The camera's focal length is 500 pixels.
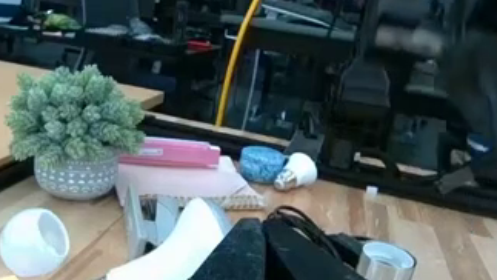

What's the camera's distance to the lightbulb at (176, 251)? 39 cm
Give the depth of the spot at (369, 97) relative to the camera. 71 cm
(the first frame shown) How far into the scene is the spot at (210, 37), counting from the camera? 251 cm
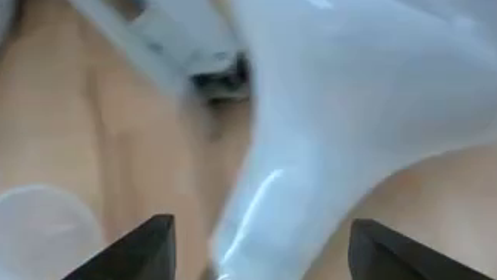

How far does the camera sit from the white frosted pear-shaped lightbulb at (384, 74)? 11 cm
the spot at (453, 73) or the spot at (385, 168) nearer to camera the spot at (453, 73)
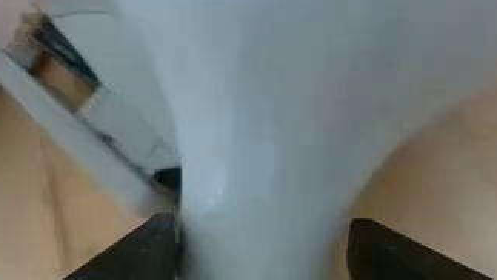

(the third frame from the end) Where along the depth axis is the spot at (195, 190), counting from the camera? 61 cm
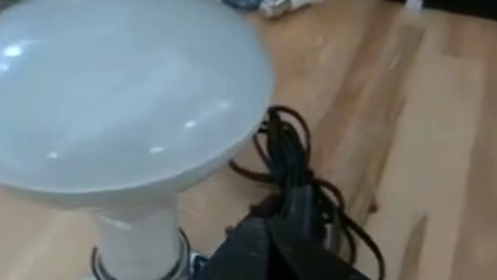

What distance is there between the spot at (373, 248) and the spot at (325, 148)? 9 cm
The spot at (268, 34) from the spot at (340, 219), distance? 23 cm
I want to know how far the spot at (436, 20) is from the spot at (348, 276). 47 cm
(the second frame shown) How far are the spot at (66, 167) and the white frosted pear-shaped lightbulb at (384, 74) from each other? 16 cm
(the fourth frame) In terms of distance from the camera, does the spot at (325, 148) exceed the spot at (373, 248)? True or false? true
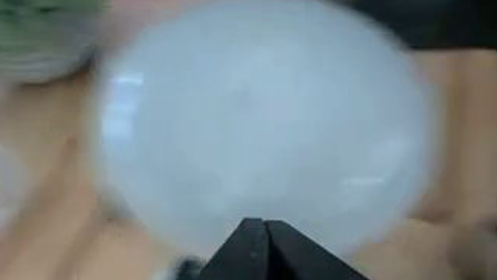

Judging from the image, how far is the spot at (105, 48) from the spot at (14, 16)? 9 cm
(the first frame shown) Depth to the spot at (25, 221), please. 40 cm
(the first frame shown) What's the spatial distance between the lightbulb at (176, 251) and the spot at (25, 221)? 13 cm
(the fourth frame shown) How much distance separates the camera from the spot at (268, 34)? 48 cm
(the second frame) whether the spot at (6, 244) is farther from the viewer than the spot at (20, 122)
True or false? false
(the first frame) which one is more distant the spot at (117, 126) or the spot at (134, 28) the spot at (134, 28)
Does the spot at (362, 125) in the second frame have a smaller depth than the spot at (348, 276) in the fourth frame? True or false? false
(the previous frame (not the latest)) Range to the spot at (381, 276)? 28 cm
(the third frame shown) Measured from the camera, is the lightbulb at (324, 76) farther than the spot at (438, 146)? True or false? false
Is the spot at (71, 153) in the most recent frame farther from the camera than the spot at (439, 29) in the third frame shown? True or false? true
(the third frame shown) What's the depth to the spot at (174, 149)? 13 cm
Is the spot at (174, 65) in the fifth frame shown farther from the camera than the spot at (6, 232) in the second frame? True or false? false
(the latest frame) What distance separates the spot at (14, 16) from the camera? 32 cm
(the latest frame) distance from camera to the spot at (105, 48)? 40 cm
